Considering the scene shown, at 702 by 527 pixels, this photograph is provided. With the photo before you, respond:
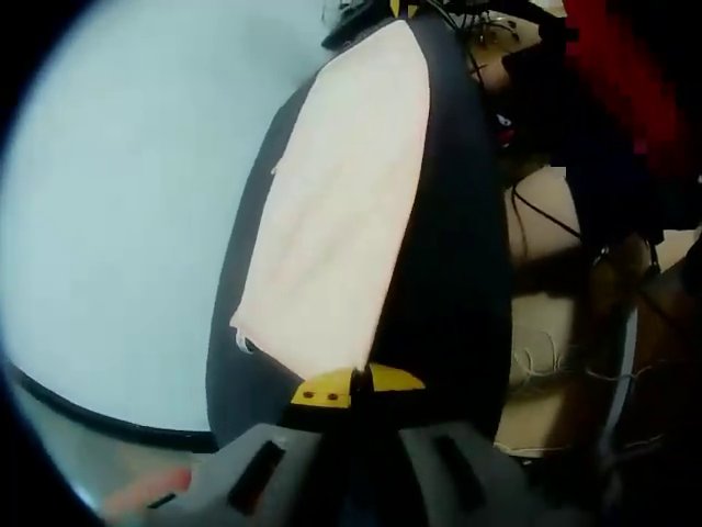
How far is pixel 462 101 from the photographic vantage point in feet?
0.56

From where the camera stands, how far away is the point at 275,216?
0.35 metres

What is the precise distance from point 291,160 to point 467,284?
380 mm

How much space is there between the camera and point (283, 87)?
763 mm

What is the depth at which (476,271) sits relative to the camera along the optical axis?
0.13 meters

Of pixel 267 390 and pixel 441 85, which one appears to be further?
pixel 267 390

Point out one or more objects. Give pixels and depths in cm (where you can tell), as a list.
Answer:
- towel (336, 219): 23.2 cm
- pale blue-white table (121, 209)

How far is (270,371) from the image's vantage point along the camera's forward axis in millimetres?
273

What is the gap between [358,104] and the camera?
0.28 metres

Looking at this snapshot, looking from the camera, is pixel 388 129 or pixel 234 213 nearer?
pixel 388 129

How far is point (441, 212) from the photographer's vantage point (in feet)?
0.52

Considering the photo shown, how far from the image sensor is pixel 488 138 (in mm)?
148

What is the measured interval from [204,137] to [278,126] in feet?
0.84

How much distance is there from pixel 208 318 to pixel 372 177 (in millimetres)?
636

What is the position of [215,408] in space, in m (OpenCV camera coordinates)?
(-0.368, 0.379, 0.440)

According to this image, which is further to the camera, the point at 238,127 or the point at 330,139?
the point at 238,127

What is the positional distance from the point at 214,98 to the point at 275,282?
0.79 metres

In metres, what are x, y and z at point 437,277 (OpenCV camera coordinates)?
(0.055, 0.009, 0.150)
